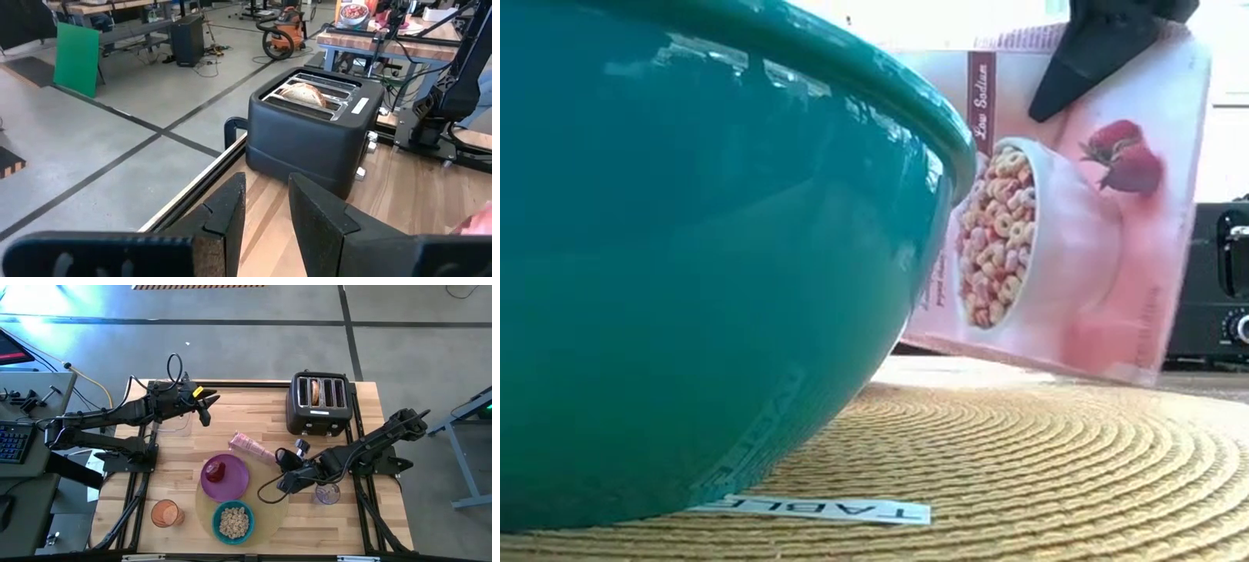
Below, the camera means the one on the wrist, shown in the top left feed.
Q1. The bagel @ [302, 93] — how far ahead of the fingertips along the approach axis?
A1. Around 391 millimetres forward.

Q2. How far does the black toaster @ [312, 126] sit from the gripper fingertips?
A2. Distance is 321 millimetres.

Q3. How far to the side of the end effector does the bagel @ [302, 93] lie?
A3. 95 millimetres to the right, more or less.

